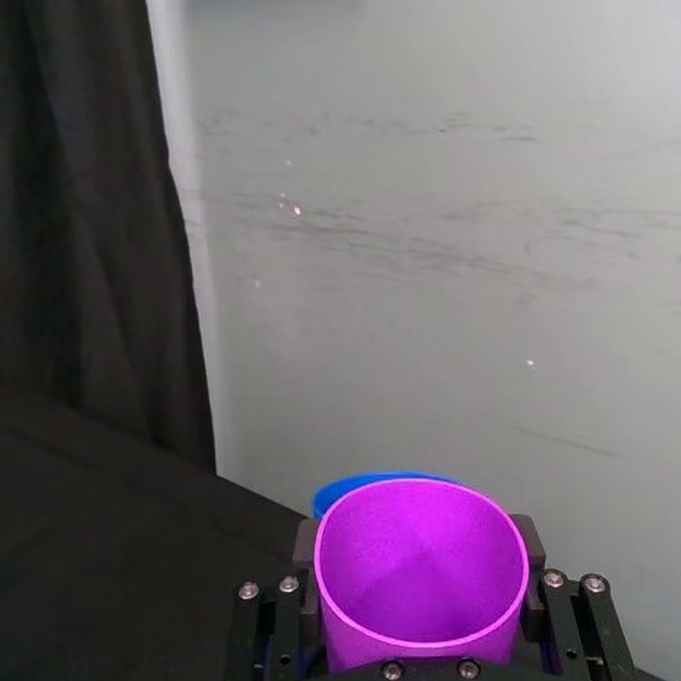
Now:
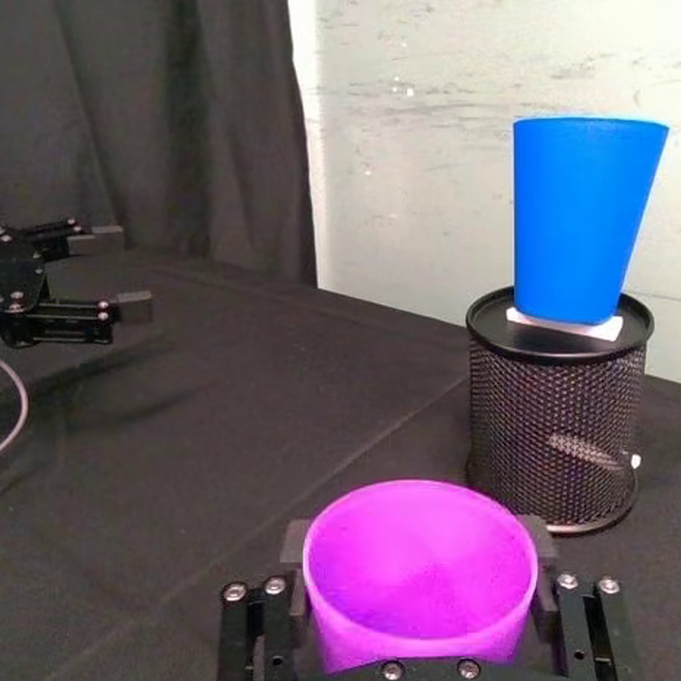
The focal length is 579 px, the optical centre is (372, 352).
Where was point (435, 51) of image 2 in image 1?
[322, 174]
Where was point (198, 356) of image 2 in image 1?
[29, 607]
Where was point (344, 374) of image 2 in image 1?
[203, 637]
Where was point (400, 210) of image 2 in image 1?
[293, 326]
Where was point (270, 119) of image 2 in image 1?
[145, 230]
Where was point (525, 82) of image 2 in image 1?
[415, 218]
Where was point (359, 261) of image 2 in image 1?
[252, 371]
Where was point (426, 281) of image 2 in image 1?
[323, 399]
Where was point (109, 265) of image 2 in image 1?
out of view
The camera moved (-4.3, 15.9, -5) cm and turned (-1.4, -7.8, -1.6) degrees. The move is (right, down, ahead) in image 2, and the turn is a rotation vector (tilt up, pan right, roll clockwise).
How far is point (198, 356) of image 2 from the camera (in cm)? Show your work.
Match in image 1: (29, 607)
Lens distortion: small
Without the rotation = (29, 607) rotated by (1.4, 7.8, 1.6) degrees = (125, 566)
Shift in y = 566 - 356 = 210 px
Pixels from centre = 566 - 352 = 214 px
Depth = (focal length * move down - pixels from centre * move ahead) / shift = (579 * 15.9 - 214 * (-5)) / 210 = (9206.1 - (-1070)) / 210 = 10276.1 / 210 = 48.9 cm
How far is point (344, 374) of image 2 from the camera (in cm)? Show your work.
Match in image 1: (203, 637)
Lens distortion: small
Without the rotation = (203, 637) rotated by (1.4, 7.8, 1.6) degrees = (280, 608)
Shift in y = 608 - 374 = 234 px
Pixels from centre = 608 - 352 = 256 px
Depth = (focal length * move down - pixels from centre * move ahead) / shift = (579 * 15.9 - 256 * (-5)) / 234 = (9206.1 - (-1280)) / 234 = 10486.1 / 234 = 44.8 cm
